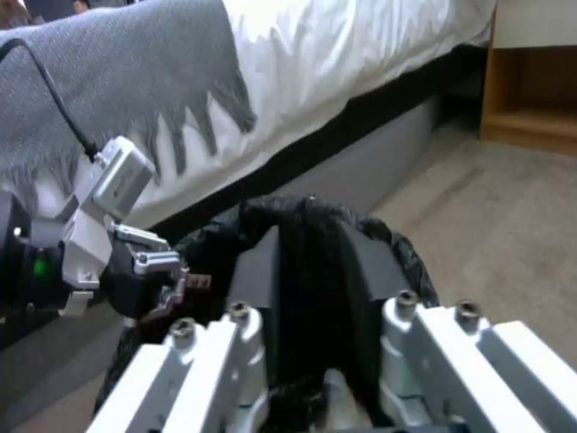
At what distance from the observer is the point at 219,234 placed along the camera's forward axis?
0.28 meters

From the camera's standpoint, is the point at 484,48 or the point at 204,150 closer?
the point at 204,150

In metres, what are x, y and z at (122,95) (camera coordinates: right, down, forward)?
(-0.277, -0.147, 0.493)

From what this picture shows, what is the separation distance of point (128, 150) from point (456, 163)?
3.868 feet

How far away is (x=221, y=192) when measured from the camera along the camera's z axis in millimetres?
658

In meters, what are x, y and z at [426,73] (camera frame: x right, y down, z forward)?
(0.487, -0.370, 1.038)

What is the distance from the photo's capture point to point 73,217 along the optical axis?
0.736 ft

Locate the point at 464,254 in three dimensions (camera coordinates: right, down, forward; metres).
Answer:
(0.463, 0.081, 0.771)

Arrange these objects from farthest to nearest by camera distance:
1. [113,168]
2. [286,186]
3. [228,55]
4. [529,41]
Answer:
[529,41] → [286,186] → [228,55] → [113,168]

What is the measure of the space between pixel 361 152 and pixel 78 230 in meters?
0.81

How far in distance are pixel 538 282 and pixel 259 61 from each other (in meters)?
0.72

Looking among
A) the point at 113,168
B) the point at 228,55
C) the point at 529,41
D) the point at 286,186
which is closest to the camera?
the point at 113,168

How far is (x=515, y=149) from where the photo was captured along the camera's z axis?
1.11 metres

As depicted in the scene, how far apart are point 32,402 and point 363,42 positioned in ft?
3.21

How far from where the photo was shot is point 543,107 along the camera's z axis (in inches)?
46.47

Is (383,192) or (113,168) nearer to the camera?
(113,168)

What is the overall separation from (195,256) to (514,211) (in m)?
0.94

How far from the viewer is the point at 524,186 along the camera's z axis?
0.94 metres

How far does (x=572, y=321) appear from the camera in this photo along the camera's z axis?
57.9 cm

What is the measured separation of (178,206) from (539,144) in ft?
4.13

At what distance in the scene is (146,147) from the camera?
52.2 centimetres

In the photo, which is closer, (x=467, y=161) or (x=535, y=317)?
(x=535, y=317)

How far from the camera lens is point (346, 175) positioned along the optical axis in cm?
89.5
